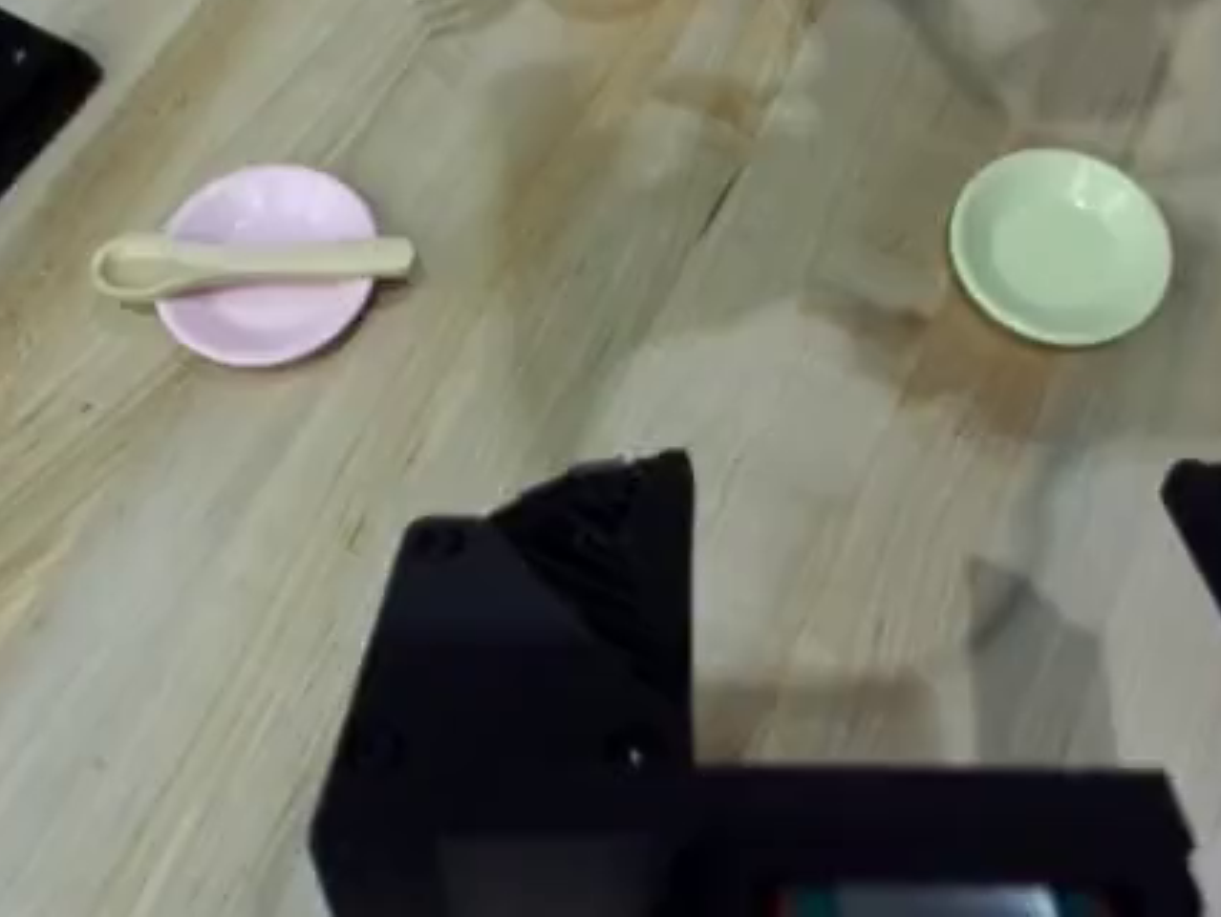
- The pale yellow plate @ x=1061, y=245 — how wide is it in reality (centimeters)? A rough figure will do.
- My estimate is 8 cm.
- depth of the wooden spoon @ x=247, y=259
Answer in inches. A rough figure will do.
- That's 14 in.
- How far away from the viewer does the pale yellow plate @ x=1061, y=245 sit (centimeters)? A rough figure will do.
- The pale yellow plate @ x=1061, y=245 sits about 38 cm away.
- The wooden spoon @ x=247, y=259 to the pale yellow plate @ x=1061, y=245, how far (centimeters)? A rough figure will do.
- The distance is about 29 cm.
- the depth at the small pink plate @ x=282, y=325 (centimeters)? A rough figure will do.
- Around 37 cm.
